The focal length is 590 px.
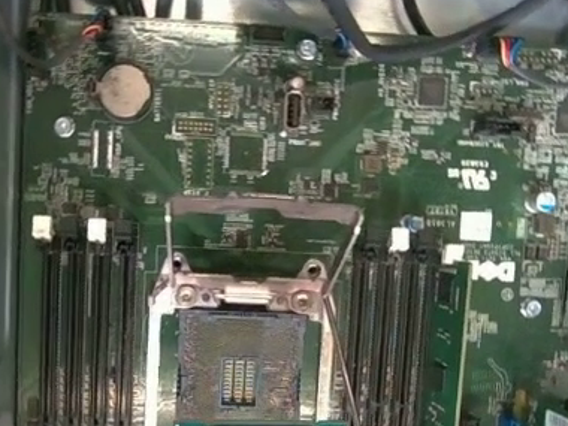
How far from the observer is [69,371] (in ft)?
0.749

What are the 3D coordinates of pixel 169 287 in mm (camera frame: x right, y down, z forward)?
(-46, 30, 233)

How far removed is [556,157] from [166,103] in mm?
163

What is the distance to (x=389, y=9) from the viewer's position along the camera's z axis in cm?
26.3

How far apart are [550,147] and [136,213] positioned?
0.569 feet

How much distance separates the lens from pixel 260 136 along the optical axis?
0.244 m

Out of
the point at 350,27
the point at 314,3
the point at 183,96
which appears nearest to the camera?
the point at 350,27

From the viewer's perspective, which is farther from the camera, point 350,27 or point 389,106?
point 389,106

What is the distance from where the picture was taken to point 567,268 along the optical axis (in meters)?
0.259

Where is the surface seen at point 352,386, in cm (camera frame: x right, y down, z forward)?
(2.8, 7.2, 24.4)

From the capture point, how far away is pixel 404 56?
0.243 metres

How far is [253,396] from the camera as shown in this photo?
0.237 meters

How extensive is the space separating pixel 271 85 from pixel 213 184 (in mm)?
46

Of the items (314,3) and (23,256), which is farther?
(314,3)

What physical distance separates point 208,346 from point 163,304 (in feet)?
0.082

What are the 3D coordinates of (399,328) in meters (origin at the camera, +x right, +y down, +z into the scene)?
(0.048, 0.048, 0.246)

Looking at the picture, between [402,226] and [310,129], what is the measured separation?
0.181 feet

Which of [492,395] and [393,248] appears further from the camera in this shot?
[492,395]

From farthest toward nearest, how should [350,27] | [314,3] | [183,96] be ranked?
[314,3] → [183,96] → [350,27]

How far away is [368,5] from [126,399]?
194mm

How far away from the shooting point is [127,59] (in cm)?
23.7

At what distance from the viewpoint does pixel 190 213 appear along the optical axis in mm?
239

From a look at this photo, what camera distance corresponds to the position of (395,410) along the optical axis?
0.245 metres
